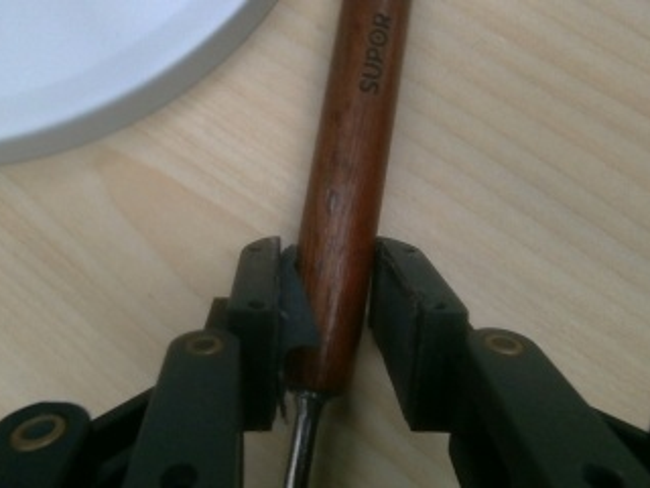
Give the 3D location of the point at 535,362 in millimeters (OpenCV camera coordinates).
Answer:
(30, 17, 66)

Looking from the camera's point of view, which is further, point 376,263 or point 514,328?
point 514,328

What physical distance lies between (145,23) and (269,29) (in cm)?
3.5

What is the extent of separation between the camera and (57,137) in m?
0.11

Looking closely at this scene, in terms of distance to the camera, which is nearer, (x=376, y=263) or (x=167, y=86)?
(x=376, y=263)

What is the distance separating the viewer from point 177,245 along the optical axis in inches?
4.52

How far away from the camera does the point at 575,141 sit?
0.423 ft

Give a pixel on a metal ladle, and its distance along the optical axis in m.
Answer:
(354,153), 0.089 m

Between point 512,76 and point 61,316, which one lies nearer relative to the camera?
point 61,316

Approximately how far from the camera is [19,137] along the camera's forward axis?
10.5cm

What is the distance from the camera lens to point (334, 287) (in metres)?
0.09

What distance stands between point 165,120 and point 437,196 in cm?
7.8

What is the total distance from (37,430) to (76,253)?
0.07m

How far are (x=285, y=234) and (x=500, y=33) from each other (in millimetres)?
86

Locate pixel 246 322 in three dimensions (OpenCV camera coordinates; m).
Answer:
(-0.013, 0.012, 0.070)

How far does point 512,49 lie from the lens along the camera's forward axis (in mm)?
132

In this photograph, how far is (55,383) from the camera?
0.11 m

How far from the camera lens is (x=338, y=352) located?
85mm
